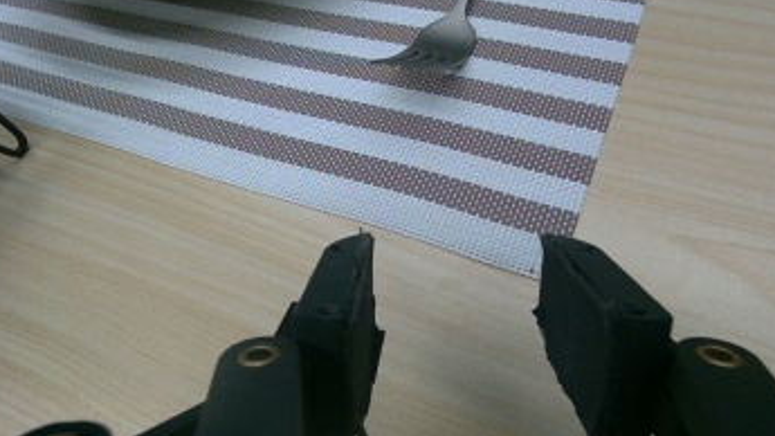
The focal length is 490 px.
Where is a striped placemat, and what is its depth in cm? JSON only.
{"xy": [207, 75], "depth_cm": 20.7}
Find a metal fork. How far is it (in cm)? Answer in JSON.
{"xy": [443, 43], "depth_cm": 19.2}
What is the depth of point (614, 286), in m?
0.077
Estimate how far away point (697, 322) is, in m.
0.134
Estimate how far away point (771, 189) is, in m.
0.149
